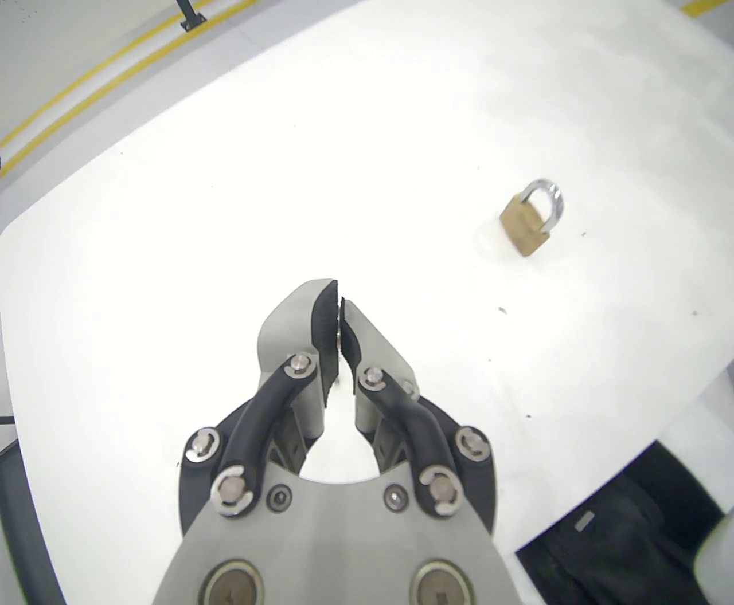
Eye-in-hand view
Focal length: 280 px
Q1. In this image, is the small brass padlock seen at (526, 230) narrower than 0.02 m?
A1. no

Q2. Depth reading at the small brass padlock seen at (526, 230)? Roughly is fine.
A2. It's roughly 0.22 m from the lens.

